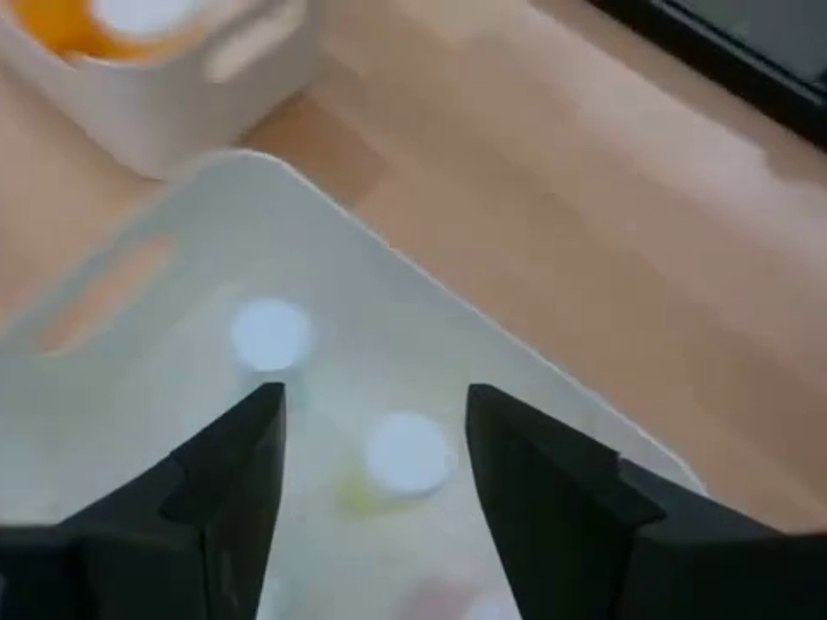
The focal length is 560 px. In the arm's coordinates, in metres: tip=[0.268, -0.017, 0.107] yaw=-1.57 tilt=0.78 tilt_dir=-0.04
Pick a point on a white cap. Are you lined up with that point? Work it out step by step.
White cap: pixel (409, 453)
Spot straight below the gripper: (345, 481)
Error right in the picture ~ 0.025 m
Error up in the picture ~ 0.011 m
Picture right, in the arm's axes = (cos(yaw), sin(yaw)) = (cos(-1.57), sin(-1.57)) = (0.001, -1.000)
Picture up, in the arm's axes = (-sin(yaw), cos(yaw)) = (1.000, 0.001)
Move = error right * picture right + error up * picture up = 0.025 * (0.001, -1.000) + 0.011 * (1.000, 0.001) = (0.011, -0.025) m
Target = tip + move = (0.268, -0.017) + (0.011, -0.025) = (0.279, -0.042) m
Distance to move = sqrt(0.011**2 + (-0.025)**2) = 0.027 m
Lined up (within 0.02 m)? 0.027 >= 0.02, so no
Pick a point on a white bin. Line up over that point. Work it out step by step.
White bin: pixel (164, 109)
Spot straight below the gripper: (345, 481)
Error right in the picture ~ -0.078 m
Error up in the picture ~ 0.141 m
Picture right, in the arm's axes = (cos(yaw), sin(yaw)) = (cos(-1.57), sin(-1.57)) = (0.001, -1.000)
Picture up, in the arm's axes = (-sin(yaw), cos(yaw)) = (1.000, 0.001)
Move = error right * picture right + error up * picture up = -0.078 * (0.001, -1.000) + 0.141 * (1.000, 0.001) = (0.141, 0.078) m
Target = tip + move = (0.268, -0.017) + (0.141, 0.078) = (0.409, 0.061) m
Distance to move = sqrt(0.141**2 + 0.078**2) = 0.161 m
Lined up already (within 0.02 m)? 0.161 >= 0.02, so no
